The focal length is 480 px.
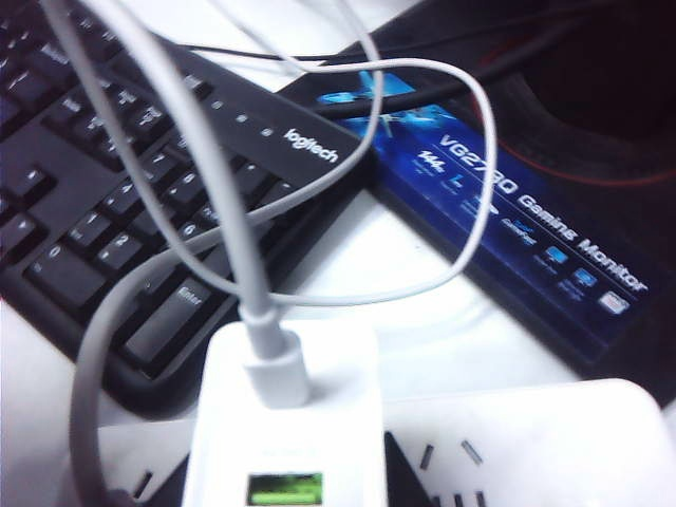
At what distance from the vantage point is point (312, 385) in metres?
0.084

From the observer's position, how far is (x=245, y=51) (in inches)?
12.01

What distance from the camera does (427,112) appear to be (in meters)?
0.256

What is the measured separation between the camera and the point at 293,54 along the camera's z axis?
0.994ft

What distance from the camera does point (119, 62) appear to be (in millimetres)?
244

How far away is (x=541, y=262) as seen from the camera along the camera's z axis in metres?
0.206

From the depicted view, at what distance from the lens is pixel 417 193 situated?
0.228 m

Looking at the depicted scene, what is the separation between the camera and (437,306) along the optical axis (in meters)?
0.207

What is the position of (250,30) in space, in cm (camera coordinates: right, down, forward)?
(-6.0, -14.4, 31.3)

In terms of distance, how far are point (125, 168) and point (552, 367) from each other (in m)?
0.199

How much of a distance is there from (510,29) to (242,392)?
0.992 feet

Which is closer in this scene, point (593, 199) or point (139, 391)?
point (139, 391)

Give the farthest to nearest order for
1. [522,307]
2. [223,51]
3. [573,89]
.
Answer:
[223,51] → [573,89] → [522,307]

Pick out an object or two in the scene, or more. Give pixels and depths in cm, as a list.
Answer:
- keyboard (127, 210): 20.0 cm

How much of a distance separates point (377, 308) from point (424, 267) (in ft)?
0.099

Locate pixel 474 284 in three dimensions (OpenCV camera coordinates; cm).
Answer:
(5.8, 1.4, 21.3)

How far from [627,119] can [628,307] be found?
9.9 cm

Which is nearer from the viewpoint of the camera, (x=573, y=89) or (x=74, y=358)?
(x=74, y=358)
